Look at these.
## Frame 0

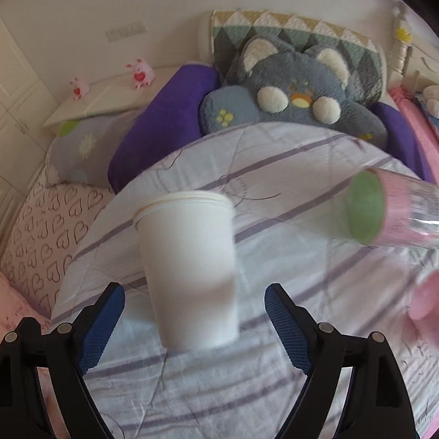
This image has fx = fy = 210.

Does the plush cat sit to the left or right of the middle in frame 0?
right
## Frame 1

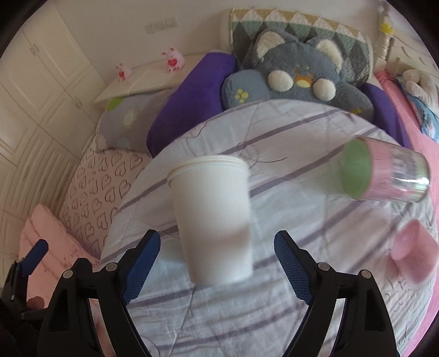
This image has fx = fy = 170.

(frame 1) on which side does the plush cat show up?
right
